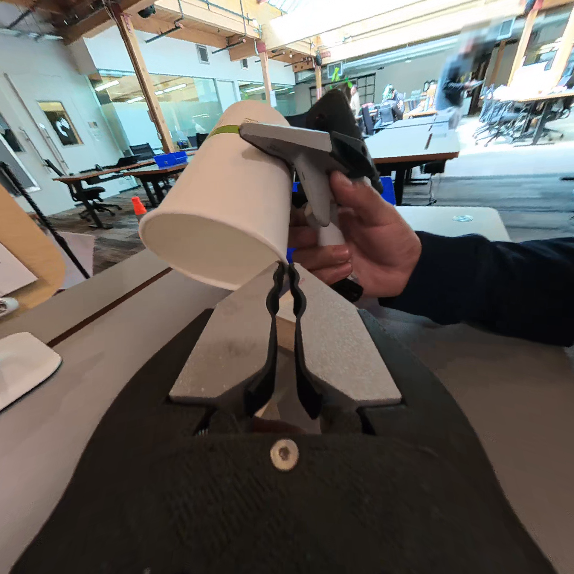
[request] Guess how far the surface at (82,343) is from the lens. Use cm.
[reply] Approximately 34.3 centimeters.
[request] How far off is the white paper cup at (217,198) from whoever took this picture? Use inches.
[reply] That's 4.5 inches.
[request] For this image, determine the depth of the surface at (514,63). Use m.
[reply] Maybe 4.890 meters.
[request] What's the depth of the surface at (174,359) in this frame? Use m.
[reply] The surface at (174,359) sits about 0.075 meters away.
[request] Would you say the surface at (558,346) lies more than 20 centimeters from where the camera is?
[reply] Yes.
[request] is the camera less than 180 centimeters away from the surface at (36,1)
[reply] No.
